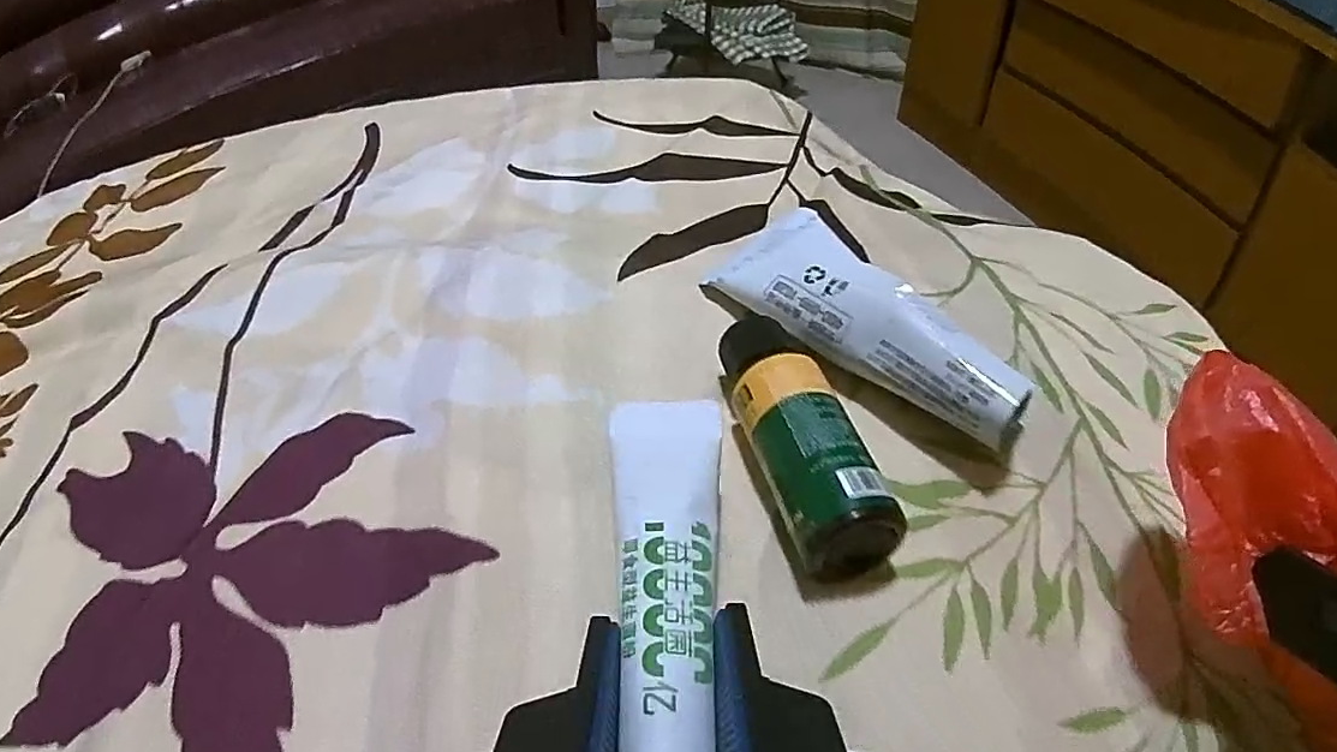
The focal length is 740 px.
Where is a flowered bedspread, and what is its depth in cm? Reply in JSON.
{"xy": [270, 323], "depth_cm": 20.6}
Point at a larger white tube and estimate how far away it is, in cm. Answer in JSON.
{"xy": [864, 327], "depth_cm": 18.2}
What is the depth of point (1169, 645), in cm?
14.2
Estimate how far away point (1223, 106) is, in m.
0.859
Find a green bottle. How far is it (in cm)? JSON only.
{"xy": [812, 466], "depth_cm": 15.1}
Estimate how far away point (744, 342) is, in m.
0.185
